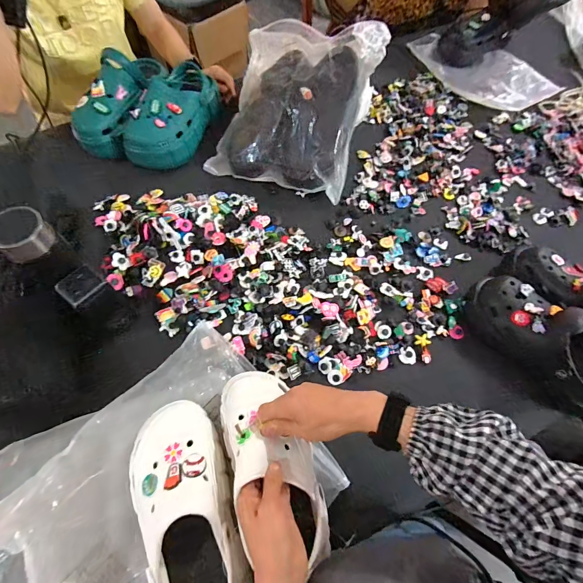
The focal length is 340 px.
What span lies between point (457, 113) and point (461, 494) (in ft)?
2.784

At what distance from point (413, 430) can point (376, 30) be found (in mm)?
694

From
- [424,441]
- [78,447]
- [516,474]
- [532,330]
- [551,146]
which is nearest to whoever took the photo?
[516,474]

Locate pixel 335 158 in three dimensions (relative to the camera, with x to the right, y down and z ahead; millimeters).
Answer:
(84, -254, 649)

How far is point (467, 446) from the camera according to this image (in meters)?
0.315

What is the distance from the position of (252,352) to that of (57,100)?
31.69 inches

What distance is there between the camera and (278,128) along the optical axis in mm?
647

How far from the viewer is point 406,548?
385mm

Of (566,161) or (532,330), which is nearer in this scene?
(532,330)

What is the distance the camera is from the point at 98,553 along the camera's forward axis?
41.8 centimetres

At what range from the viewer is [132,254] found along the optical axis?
1.994ft

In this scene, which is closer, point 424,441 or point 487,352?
point 424,441

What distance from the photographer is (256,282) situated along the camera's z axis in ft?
1.949

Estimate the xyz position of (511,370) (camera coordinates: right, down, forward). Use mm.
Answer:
(362, 130, 561)

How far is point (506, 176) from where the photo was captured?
0.759 m

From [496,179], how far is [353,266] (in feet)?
1.336

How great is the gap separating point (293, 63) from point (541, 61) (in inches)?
33.27

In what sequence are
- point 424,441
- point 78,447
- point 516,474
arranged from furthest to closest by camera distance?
point 78,447 → point 424,441 → point 516,474

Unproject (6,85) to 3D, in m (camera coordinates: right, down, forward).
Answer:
(-0.552, -0.400, 0.663)

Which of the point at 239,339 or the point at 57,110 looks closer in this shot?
the point at 239,339

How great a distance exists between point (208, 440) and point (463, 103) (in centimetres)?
94.5

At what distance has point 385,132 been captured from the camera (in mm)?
806

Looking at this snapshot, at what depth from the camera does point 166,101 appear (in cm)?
68.0
